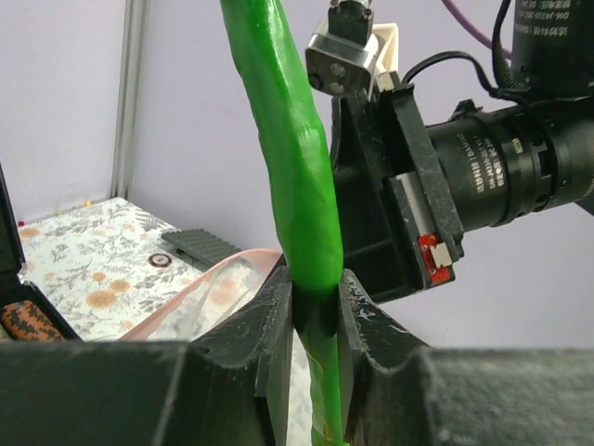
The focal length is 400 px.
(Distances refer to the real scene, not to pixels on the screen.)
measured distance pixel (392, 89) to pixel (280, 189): 88 mm.
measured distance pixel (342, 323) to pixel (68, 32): 763 mm.
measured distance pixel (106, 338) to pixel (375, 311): 553 mm.
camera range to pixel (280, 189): 113 mm.
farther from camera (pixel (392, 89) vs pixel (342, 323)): Pixel (392, 89).
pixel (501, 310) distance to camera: 639 mm.
